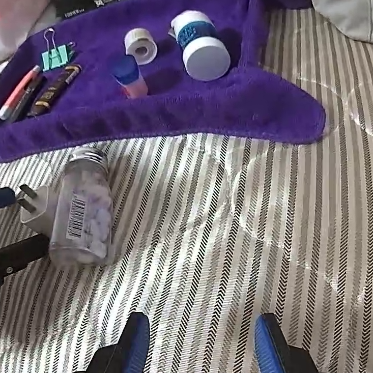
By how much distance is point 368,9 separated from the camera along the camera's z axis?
8.06 inches

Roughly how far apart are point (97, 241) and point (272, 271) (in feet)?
0.337

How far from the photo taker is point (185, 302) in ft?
0.535

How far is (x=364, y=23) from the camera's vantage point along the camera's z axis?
222 millimetres

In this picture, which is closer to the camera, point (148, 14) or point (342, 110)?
point (342, 110)

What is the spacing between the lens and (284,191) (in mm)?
182

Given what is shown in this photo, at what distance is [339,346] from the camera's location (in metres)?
0.127

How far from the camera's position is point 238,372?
0.441ft

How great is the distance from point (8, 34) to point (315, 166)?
518 millimetres

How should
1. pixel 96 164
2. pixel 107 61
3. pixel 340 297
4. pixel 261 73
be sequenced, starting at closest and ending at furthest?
pixel 340 297, pixel 261 73, pixel 96 164, pixel 107 61

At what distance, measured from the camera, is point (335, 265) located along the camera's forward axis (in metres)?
0.150

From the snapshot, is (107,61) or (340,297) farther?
(107,61)

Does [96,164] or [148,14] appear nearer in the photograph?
[96,164]

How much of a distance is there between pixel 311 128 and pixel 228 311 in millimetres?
126

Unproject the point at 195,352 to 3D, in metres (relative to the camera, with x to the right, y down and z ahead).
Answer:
(0.004, 0.086, 0.146)

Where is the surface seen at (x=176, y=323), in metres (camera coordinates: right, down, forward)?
(-0.006, 0.073, 0.158)

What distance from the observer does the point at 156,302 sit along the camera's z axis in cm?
16.7

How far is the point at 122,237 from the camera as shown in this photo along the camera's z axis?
0.199m

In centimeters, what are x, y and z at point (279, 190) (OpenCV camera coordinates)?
(5.6, 0.2, 18.4)

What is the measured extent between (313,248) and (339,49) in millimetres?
194

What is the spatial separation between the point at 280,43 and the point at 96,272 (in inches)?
9.87

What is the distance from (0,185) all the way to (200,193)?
214 mm

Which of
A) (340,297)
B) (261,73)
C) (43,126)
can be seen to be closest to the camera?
(340,297)
